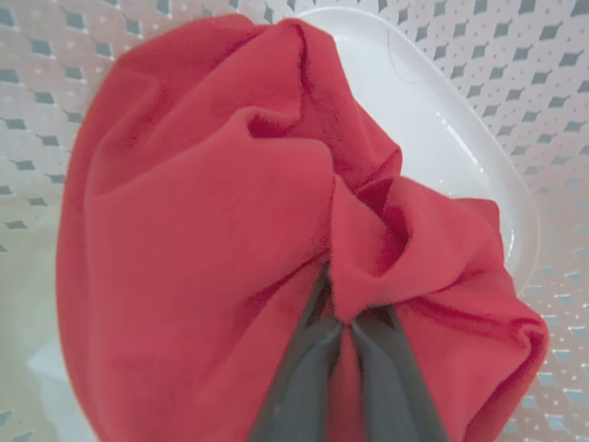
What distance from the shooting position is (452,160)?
194 mm

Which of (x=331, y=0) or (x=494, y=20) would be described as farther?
(x=331, y=0)

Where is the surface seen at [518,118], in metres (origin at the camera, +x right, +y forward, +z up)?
(0.107, 0.171, 0.050)

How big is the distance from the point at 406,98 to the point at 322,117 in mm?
63

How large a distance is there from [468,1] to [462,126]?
57 mm

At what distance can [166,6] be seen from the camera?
0.529ft

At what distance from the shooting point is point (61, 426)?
0.156 m

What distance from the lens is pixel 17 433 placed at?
0.148 m

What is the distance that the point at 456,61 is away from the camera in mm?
184

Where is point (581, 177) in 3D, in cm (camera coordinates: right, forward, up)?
(12.6, 15.1, 2.0)

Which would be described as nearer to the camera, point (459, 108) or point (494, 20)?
point (494, 20)

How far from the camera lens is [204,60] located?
17.8cm

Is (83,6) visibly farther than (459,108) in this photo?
No

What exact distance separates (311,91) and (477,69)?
0.275ft

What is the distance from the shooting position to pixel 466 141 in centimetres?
19.4

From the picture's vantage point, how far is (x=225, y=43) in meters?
0.176

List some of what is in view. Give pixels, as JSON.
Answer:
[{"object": "clothing", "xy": [196, 235]}]

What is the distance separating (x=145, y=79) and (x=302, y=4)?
0.273 ft
